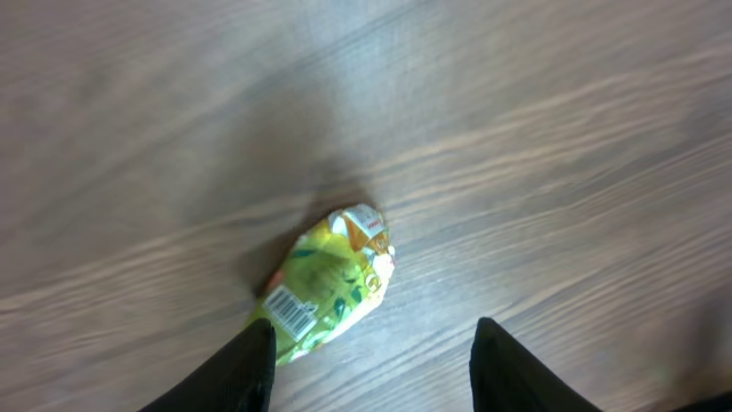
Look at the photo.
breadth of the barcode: 2.1 cm
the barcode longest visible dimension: 3.8 cm
